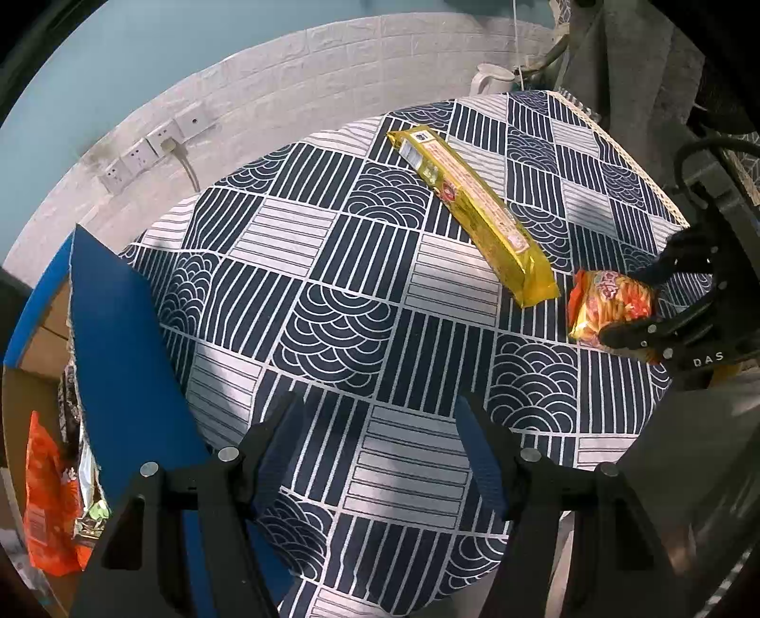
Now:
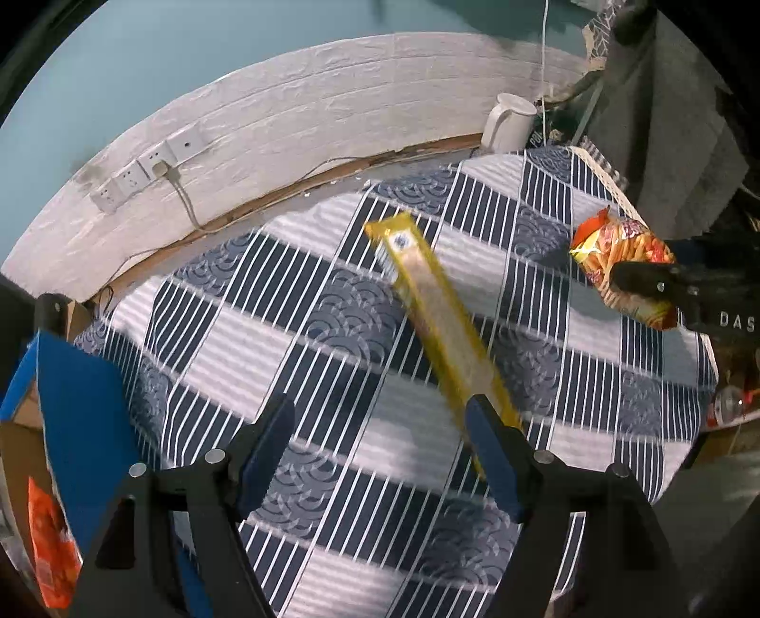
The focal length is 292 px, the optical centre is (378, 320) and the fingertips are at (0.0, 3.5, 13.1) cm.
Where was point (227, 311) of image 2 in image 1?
[273, 199]
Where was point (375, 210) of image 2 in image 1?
[395, 125]
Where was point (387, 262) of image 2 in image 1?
[411, 154]
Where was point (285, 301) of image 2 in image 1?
[326, 187]
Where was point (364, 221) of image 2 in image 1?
[387, 132]
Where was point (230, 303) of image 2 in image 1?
[275, 193]
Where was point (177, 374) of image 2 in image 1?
[221, 254]
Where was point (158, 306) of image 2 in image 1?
[201, 207]
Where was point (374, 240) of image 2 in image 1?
[397, 142]
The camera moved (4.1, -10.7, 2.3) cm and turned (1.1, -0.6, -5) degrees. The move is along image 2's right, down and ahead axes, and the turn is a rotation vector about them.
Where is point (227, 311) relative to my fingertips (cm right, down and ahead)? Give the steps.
Match in image 1: (273, 199)
Lens distortion: too large to triangulate
Estimated depth ≈ 22.1 cm
Right of the camera ≈ -12.6 cm
Down from the camera ≈ -0.8 cm
Offset = (right, down, depth) - fingertips = (-12.6, -0.8, 22.1) - (0.0, 3.5, 13.1) = (-12.6, -4.3, 9.0) cm
Between the fingers? no
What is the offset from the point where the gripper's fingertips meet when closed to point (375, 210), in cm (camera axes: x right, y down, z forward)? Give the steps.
Match in image 1: (395, 125)
Lens distortion: too large to triangulate
Estimated depth ≈ 25.2 cm
Right of the camera ≈ -0.2 cm
Down from the camera ≈ -10.0 cm
Offset = (right, down, depth) - fingertips = (-0.2, -10.0, 25.2) - (0.0, 3.5, 13.1) = (-0.2, -13.5, 12.1) cm
Between the fingers? no
